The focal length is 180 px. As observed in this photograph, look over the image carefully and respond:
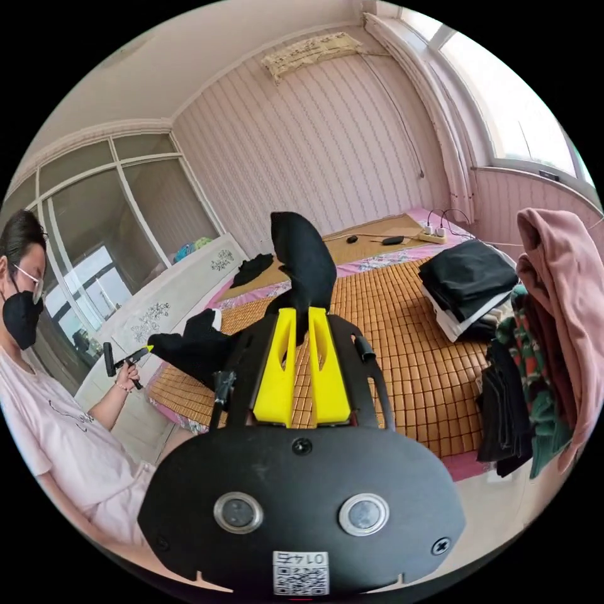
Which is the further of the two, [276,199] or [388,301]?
[276,199]

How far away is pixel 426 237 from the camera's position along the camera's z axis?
0.798 metres

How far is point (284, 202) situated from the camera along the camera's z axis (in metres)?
1.589

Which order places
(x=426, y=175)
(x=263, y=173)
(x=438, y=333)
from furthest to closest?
(x=263, y=173) > (x=426, y=175) > (x=438, y=333)

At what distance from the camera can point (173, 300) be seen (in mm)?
1255

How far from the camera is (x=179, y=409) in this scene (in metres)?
0.585

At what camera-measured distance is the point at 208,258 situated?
1.620m

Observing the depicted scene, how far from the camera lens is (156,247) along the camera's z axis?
1.192 metres

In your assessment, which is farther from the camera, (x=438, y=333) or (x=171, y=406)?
(x=171, y=406)

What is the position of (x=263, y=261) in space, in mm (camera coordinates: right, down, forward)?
(-418, -487, 1743)

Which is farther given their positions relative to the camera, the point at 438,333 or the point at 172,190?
the point at 172,190

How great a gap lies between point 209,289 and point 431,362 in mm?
1753

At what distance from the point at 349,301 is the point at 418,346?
0.349 m

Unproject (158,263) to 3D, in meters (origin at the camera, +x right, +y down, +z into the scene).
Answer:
(-1.346, -0.417, 1.279)

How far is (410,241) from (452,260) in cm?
58.8

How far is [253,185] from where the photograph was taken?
151.9cm

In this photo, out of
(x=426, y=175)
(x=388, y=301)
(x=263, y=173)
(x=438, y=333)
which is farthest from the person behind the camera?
(x=263, y=173)

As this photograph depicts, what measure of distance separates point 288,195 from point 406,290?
1.512m

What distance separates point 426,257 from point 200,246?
1993mm

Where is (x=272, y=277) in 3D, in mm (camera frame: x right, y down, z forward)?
(-252, -246, 1362)

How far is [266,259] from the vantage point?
177.4 centimetres

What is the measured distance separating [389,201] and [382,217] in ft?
0.571

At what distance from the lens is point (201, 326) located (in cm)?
91.2
